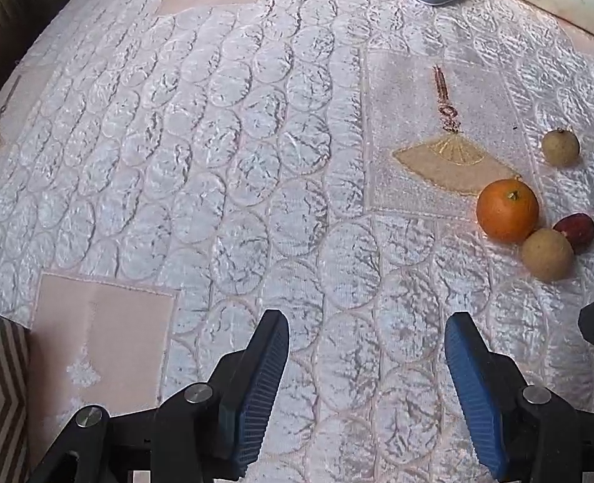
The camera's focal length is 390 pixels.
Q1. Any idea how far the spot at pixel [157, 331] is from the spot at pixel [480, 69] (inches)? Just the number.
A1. 10.6

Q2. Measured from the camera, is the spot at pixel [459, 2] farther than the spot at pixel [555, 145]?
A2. yes

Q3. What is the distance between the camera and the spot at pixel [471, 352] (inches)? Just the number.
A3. 3.6

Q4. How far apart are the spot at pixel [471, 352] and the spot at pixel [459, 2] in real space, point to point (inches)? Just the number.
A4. 12.6

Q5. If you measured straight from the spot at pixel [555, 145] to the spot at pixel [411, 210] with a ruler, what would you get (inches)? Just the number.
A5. 3.9

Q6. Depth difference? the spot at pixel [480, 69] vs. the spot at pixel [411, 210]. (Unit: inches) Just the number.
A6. 1.7

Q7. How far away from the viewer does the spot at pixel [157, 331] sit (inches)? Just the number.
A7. 7.1

